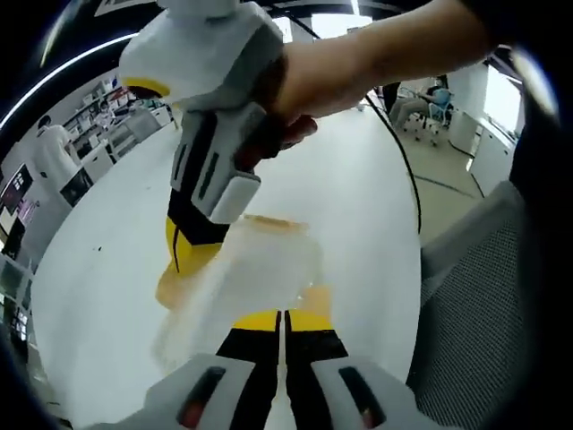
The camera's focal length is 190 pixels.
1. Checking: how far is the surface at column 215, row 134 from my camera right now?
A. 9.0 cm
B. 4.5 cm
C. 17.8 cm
A
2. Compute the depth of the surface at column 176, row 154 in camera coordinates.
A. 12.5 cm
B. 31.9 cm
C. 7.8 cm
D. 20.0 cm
A
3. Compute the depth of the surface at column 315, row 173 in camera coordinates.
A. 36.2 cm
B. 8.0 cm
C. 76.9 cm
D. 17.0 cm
A
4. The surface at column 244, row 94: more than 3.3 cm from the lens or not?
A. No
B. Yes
B
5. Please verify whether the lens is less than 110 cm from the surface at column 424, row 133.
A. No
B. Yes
A
